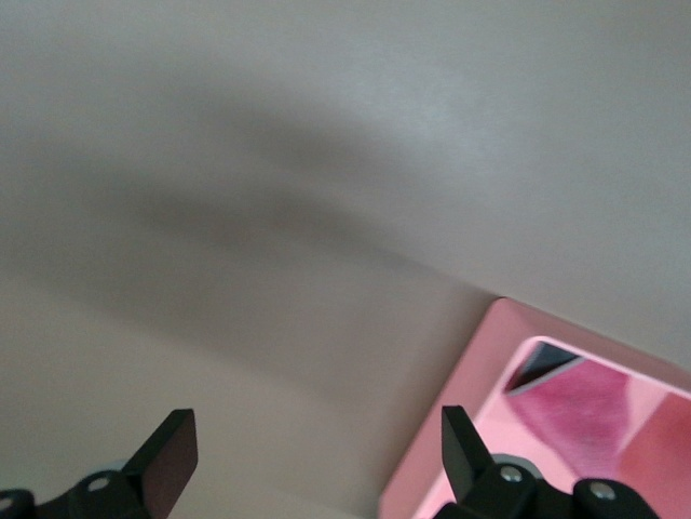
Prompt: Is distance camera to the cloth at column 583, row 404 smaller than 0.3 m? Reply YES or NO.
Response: NO

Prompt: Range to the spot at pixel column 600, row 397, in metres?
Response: approx. 0.433 m

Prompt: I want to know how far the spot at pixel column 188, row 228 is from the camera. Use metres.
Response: approx. 0.415 m

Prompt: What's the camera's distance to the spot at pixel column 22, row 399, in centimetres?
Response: approx. 48.6 cm

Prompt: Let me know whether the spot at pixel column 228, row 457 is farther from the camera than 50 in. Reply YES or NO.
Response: NO

